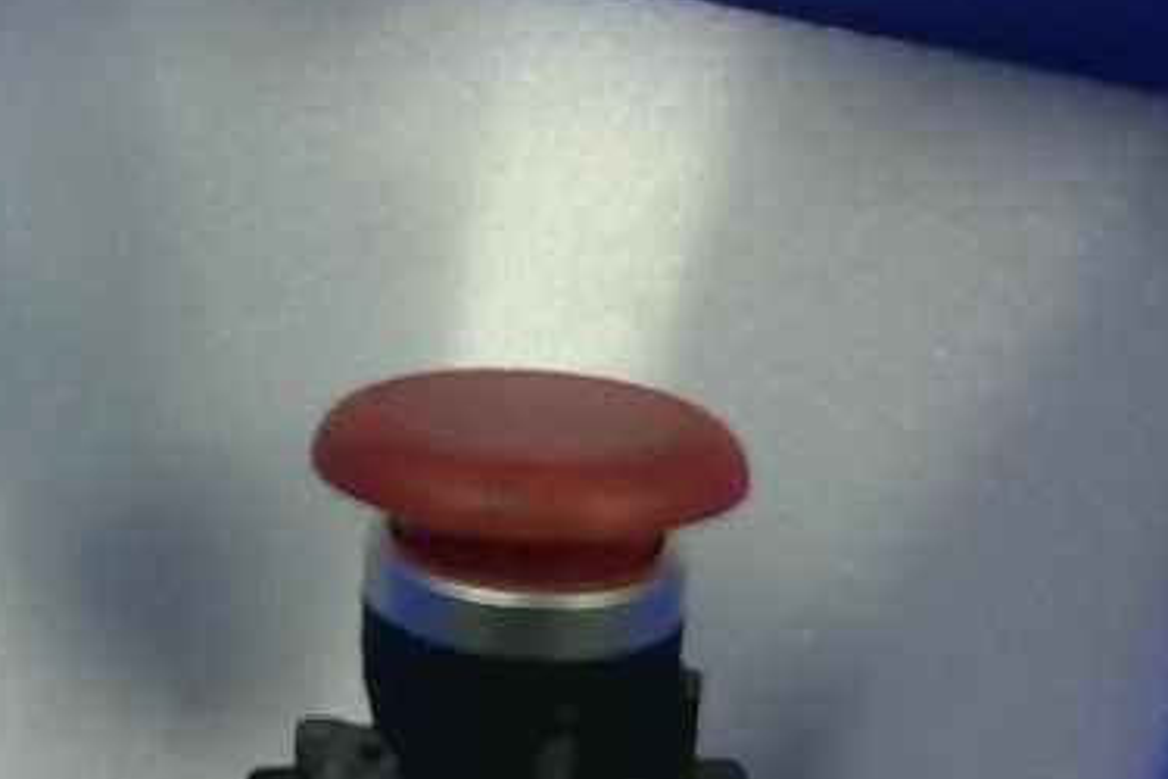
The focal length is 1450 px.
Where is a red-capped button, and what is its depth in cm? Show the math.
Position in the image: (527, 478)
Opposite edges: (328, 479), (745, 479)
Span in pixels = 745 - 328 = 417 px
Actual span: about 4.0 cm
Distance from the camera = focal length * actual span / span in pixels = 1450 * 4.0 / 417 = 13.9 cm
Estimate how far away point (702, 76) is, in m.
0.166
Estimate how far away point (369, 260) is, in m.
0.171
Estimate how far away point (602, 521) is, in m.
0.130
